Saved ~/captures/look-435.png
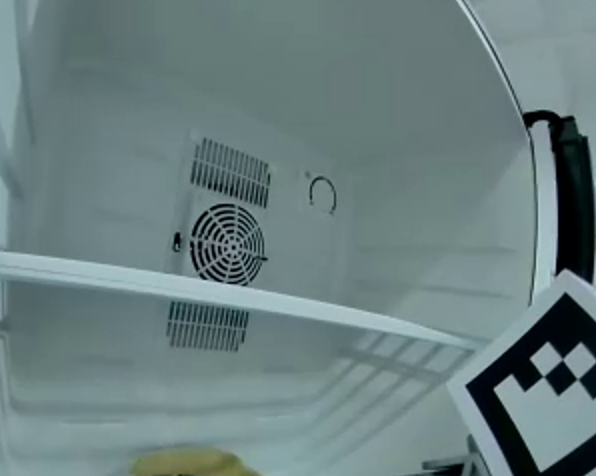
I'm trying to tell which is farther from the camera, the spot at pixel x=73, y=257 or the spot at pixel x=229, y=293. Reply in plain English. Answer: That would be the spot at pixel x=73, y=257.
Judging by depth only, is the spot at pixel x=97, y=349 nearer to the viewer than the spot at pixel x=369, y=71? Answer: yes
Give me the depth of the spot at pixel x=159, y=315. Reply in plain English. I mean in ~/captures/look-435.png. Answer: Around 23.7 centimetres.
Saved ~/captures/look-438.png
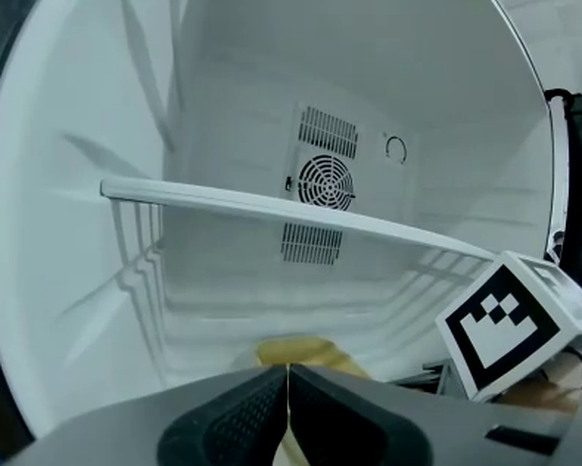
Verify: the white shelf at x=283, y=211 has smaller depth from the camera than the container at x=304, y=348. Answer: yes
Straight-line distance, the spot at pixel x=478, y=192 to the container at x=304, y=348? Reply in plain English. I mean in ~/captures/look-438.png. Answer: Roughly 31.5 centimetres.
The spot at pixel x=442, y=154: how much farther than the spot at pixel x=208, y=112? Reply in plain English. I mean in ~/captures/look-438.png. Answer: Looks like 8.6 centimetres.
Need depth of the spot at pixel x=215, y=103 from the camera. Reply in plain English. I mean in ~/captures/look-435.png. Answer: The camera is 29.3 centimetres from the spot at pixel x=215, y=103.
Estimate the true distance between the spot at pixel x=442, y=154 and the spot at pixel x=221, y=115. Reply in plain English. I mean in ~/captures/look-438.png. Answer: Estimated: 32.2 centimetres.
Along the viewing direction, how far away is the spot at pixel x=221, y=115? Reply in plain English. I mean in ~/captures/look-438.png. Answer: Somewhere near 22.7 centimetres.
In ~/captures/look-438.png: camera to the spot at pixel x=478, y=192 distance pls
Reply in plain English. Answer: It's about 25.4 centimetres away.
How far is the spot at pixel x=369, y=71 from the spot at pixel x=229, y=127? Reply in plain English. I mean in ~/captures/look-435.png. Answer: Roughly 13.6 centimetres in a straight line.
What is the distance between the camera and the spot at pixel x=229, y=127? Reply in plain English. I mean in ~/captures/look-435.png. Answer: Depth: 30.5 centimetres.
